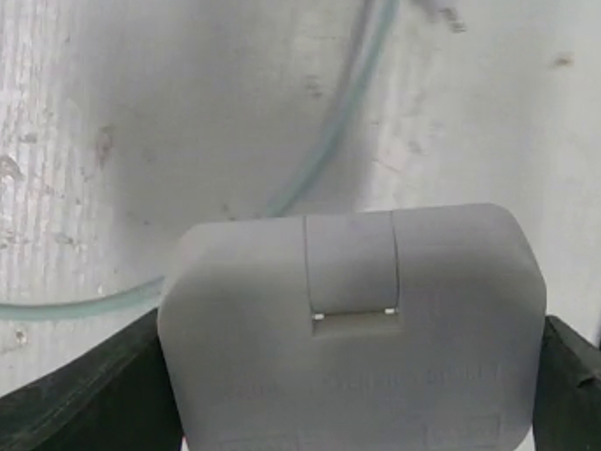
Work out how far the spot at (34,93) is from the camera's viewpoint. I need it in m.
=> About 0.190 metres
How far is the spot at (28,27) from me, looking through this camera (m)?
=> About 0.185 metres
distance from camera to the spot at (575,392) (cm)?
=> About 10.7 centimetres
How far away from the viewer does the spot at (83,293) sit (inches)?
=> About 8.1 inches
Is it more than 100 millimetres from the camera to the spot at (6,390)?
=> Yes
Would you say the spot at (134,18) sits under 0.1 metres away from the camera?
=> No
